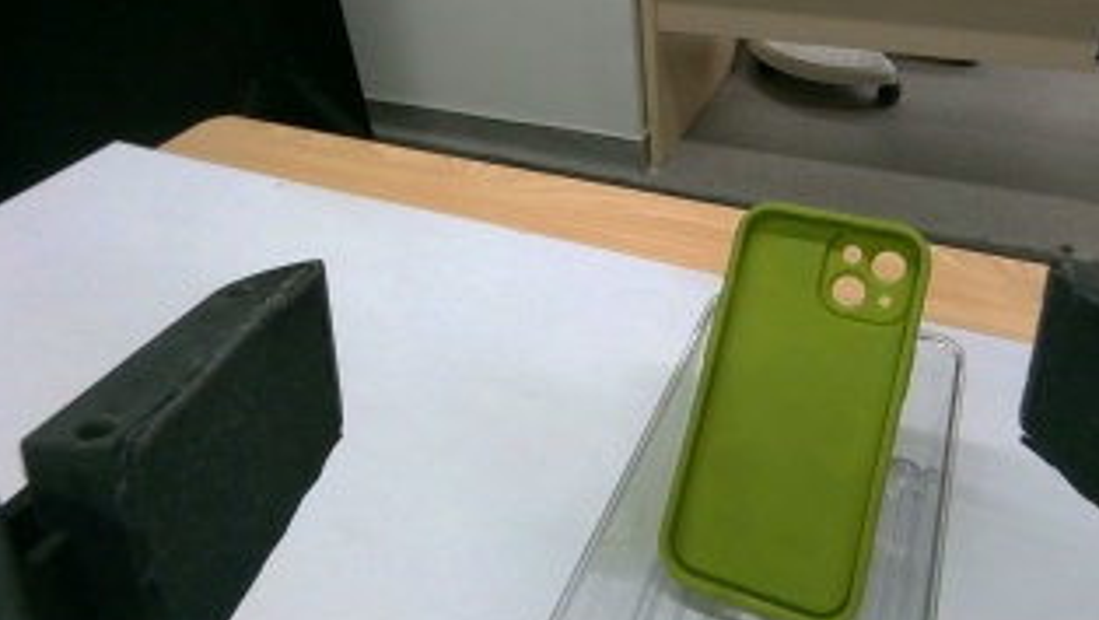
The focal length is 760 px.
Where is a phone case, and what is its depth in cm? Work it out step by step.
Location: (789, 443)
Opposite edges: (753, 607), (835, 216)
Size in the image = √((835 - 753)² + (607 - 216)²) = 400 px
Actual size ≈ 15.2 cm
Depth = focal length × actual size / size in the image = 760 × 15.2 / 400 = 28.9 cm
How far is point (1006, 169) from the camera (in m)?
1.641
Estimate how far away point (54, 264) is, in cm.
50.4
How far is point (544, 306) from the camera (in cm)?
43.4
